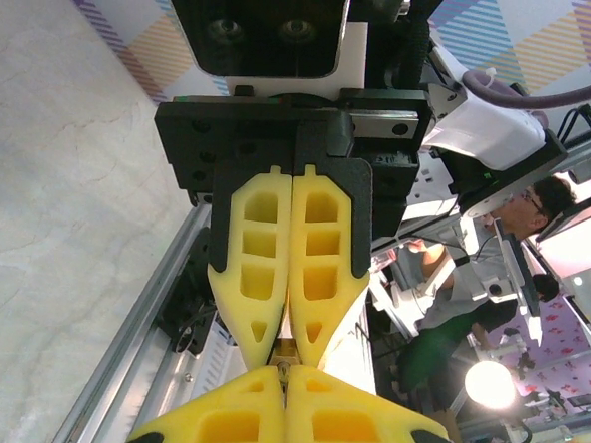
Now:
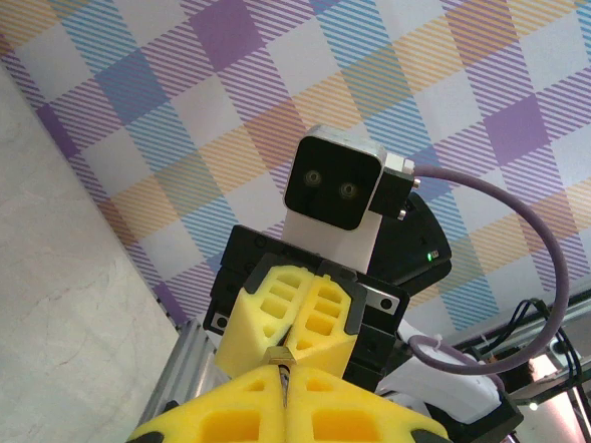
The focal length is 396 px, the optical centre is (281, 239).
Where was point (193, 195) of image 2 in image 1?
hidden
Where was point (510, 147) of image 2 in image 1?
out of view
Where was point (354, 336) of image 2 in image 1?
moved
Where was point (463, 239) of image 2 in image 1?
[505, 53]
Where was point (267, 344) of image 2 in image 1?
moved
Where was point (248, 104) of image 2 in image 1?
out of view
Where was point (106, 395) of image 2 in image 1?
[141, 212]
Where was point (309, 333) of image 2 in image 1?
moved
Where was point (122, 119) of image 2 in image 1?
out of view
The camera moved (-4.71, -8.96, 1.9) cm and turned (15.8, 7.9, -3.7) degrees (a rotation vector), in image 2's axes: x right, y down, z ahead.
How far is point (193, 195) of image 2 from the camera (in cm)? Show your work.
In image 1: hidden, so can't triangulate
Depth by eye ≈ 68.0 cm
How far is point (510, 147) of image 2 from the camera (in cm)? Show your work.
In image 1: out of view, so can't triangulate
Depth by eye ≈ 65.3 cm
